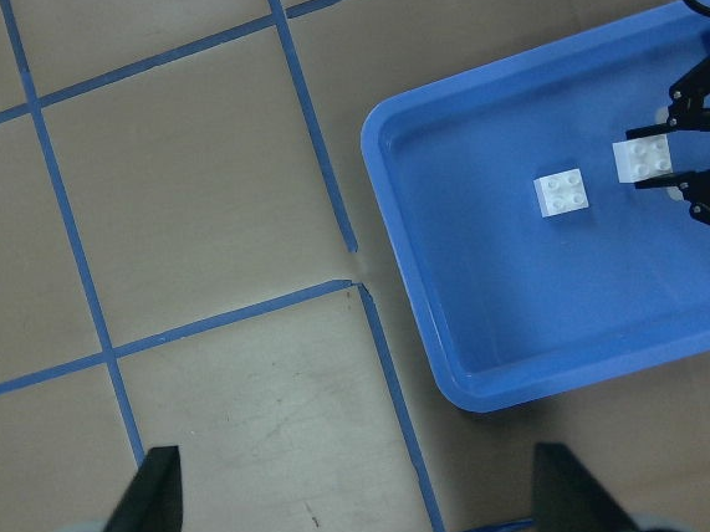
> how far left-right is the block seen at (558, 192) relative to the hand
Roughly is fine. Say it as you would aloud.
Seven inches to the right
> How far away along the pointing direction is the block seen at (558, 192) from the gripper fingertips? Roughly is fine. Say it as you would aloud.
Twelve inches
> Where is the block seen at (558, 192) vertically relative to where my hand is pointing, in the wrist camera image? Roughly is fine. Say it as you would aloud.
Three inches up
